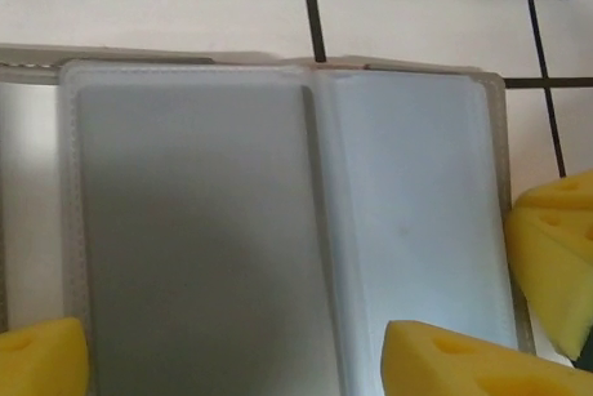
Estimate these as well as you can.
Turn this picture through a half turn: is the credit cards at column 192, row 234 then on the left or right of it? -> right
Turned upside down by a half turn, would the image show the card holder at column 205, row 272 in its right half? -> yes
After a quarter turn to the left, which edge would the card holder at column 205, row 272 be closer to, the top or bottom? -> bottom
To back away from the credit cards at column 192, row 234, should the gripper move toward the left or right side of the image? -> right
